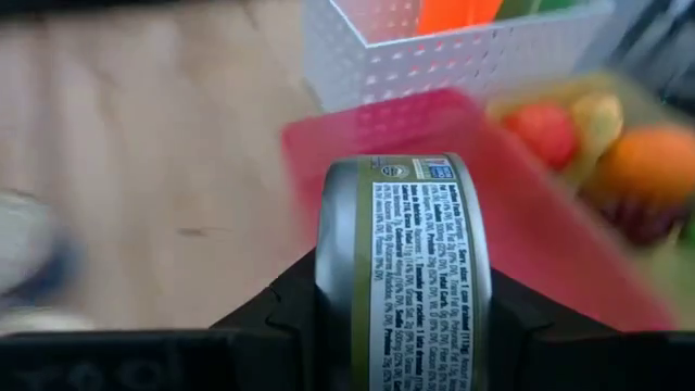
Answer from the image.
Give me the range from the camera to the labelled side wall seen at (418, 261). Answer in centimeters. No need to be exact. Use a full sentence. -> Along the camera's viewing axis, the labelled side wall seen at (418, 261) is 7cm out.
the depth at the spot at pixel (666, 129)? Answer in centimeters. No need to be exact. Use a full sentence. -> Relative to the camera, the spot at pixel (666, 129) sits at a depth of 33cm.
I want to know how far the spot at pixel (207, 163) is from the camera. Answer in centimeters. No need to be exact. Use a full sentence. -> Measured from the camera, the spot at pixel (207, 163) is 34cm away.
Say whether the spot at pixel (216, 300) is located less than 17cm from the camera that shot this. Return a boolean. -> false
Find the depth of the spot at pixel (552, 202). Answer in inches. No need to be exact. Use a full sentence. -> The estimated depth of the spot at pixel (552, 202) from the camera is 11in.
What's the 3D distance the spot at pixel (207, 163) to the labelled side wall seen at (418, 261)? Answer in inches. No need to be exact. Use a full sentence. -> Going straight from the spot at pixel (207, 163) to the labelled side wall seen at (418, 261) covers 12in.
